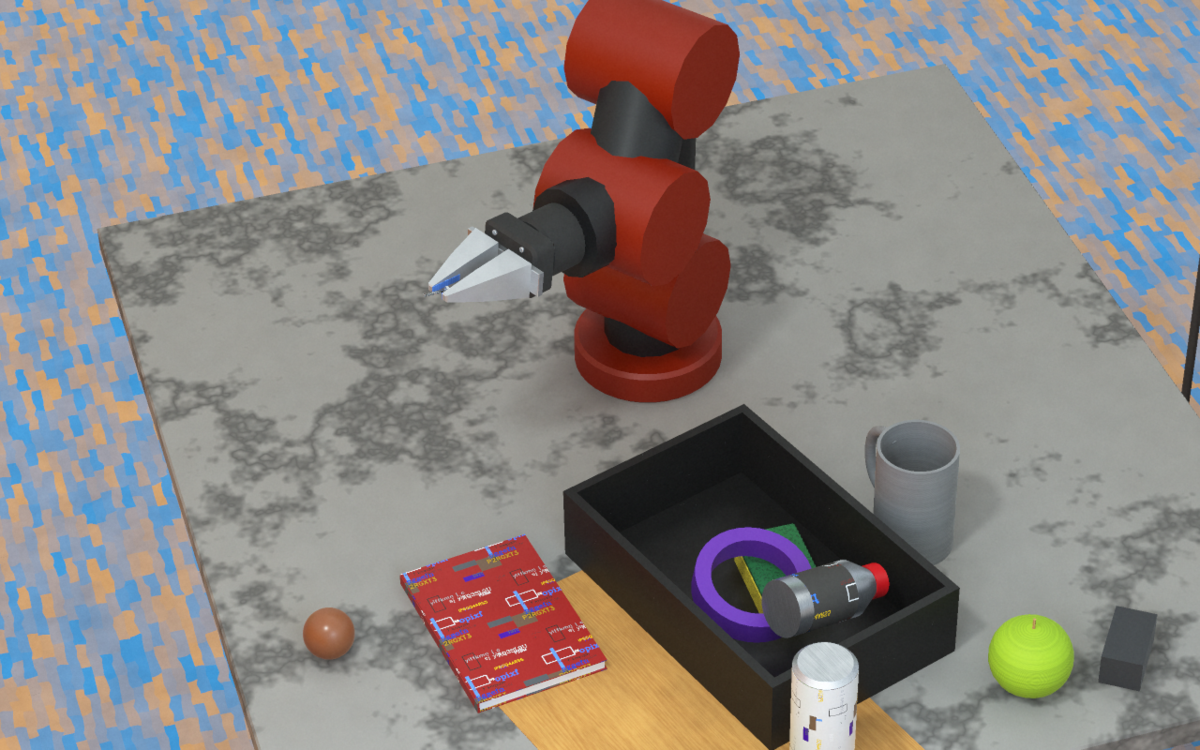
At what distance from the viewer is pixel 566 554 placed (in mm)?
2749

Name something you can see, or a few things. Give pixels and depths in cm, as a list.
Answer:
- mug (916, 483): 266.4 cm
- block (1127, 648): 260.4 cm

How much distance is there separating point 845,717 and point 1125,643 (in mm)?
293

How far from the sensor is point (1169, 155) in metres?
4.51

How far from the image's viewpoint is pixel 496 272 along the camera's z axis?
102.60 inches

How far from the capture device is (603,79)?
2.73m

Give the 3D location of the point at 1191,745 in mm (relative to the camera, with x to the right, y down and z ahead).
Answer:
(692, 434, 3601)

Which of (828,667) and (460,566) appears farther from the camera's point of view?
(460,566)

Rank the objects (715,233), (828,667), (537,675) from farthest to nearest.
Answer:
(715,233) > (537,675) > (828,667)

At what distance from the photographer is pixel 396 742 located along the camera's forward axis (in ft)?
8.46

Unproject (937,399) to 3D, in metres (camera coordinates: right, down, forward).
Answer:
(0.319, 0.023, 2.907)

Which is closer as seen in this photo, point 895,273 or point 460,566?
point 460,566

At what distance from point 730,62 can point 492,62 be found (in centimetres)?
200.8

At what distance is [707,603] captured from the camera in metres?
2.61

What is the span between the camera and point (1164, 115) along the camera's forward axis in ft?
15.05

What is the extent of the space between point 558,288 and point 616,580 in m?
0.46

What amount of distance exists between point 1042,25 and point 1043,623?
234.8 centimetres

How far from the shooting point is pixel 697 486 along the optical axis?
2.80m
